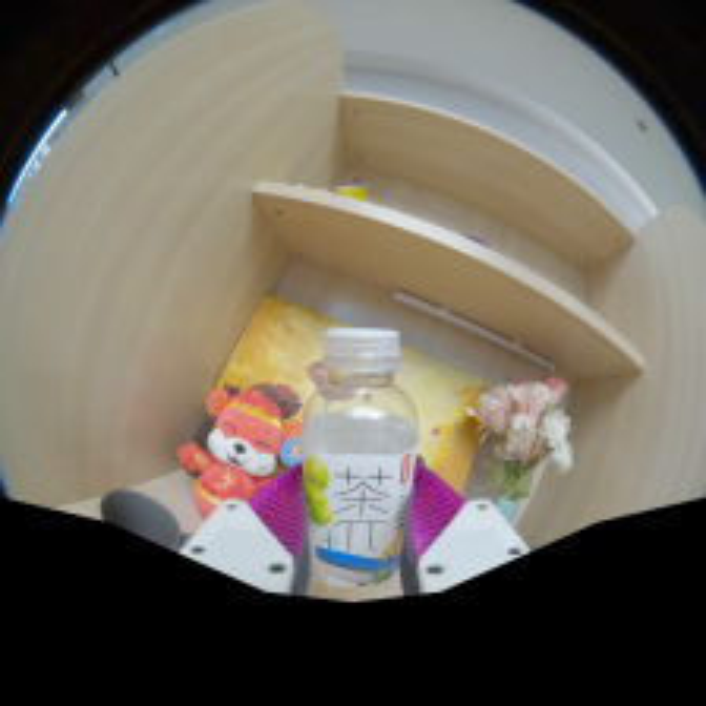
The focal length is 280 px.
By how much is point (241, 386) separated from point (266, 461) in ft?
0.563

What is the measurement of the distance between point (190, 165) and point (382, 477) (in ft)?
1.105

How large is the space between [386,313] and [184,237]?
0.407m

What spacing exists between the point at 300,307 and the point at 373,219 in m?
0.259

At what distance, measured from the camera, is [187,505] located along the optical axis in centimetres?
33.5

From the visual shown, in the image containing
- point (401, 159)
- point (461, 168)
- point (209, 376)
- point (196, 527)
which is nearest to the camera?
point (196, 527)

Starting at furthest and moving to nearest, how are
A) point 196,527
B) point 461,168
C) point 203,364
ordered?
point 461,168, point 203,364, point 196,527

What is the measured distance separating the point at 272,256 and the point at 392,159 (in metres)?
0.379

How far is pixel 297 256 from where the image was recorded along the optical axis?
1.866 feet

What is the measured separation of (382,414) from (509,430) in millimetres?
375

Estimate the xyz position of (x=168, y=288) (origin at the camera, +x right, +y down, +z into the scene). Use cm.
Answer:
(-22.6, -7.8, 27.4)

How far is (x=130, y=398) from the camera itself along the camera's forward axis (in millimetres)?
261

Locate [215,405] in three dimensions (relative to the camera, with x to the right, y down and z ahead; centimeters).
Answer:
(-20.9, 8.0, 37.7)

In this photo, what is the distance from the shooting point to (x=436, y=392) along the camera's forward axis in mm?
489

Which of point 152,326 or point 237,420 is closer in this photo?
point 152,326

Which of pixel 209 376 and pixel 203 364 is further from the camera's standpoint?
pixel 209 376

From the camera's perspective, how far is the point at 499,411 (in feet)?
1.229

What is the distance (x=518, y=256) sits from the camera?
567 millimetres

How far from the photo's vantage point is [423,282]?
0.453 meters

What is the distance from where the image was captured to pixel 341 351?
0.117 metres

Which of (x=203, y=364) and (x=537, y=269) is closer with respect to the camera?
(x=203, y=364)

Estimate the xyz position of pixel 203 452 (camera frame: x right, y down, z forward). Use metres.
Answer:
(-0.231, 0.154, 0.357)

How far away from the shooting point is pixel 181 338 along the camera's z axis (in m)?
0.337
